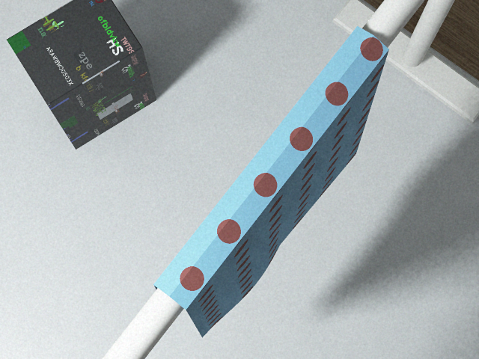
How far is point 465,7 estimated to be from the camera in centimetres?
187.9

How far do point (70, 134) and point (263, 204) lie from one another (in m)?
0.416

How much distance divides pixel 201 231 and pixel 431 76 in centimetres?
49.8

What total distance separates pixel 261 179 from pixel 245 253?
75 millimetres

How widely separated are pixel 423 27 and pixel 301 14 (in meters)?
0.163

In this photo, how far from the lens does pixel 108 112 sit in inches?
41.61

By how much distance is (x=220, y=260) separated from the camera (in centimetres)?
66.4

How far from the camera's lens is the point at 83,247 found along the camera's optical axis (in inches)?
42.88

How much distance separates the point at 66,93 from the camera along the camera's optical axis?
943 millimetres

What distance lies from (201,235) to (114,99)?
39.2 cm

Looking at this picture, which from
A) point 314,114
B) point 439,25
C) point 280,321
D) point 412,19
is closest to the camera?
point 314,114

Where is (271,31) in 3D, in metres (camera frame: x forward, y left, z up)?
(1.127, -0.030, 0.139)

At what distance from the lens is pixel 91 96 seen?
986 millimetres

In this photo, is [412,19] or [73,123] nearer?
[73,123]

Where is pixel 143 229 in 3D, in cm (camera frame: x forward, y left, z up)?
(109.2, 8.7, -4.6)

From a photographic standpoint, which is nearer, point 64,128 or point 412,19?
point 64,128

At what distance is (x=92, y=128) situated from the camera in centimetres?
107.3

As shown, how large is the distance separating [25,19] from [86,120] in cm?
15.0

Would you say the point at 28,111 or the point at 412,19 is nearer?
the point at 28,111

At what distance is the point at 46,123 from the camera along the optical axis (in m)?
1.110

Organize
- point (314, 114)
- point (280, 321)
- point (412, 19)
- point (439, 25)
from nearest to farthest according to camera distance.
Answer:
point (314, 114) → point (439, 25) → point (280, 321) → point (412, 19)

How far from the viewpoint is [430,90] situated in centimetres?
110.6

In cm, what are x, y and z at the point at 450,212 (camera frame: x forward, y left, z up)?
(109.6, -19.2, -3.0)
